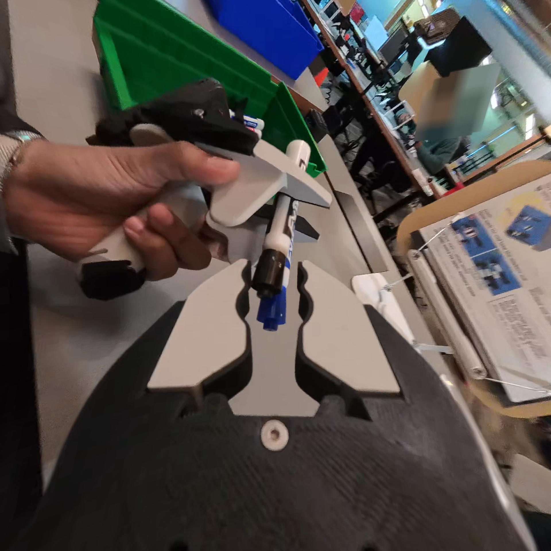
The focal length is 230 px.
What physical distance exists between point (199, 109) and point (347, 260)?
448 millimetres

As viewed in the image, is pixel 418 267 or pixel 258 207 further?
pixel 418 267

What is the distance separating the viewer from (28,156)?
12.8 centimetres

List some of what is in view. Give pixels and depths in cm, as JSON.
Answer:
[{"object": "blue bin", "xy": [268, 29], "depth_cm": 55.5}, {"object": "black cap", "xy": [268, 274], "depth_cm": 12.7}, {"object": "blue cap", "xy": [273, 313], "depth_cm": 13.6}, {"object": "green bin", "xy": [178, 59], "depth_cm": 34.1}]

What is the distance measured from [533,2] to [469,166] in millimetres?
2639

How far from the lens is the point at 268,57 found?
0.616 m

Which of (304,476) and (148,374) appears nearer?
(304,476)

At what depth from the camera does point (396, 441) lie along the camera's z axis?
50 mm

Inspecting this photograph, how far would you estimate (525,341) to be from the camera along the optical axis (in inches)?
12.72

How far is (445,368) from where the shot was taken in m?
0.614

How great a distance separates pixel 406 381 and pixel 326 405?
1.01 inches

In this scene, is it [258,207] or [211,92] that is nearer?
[258,207]

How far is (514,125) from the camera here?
4.188 metres

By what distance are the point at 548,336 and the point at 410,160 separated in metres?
1.778

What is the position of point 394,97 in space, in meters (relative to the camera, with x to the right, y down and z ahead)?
(0.982, -1.464, 1.904)

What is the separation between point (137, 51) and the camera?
1.024ft

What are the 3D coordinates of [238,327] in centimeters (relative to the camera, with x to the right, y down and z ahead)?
(-1.3, 1.9, 8.3)

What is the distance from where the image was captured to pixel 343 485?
43 millimetres
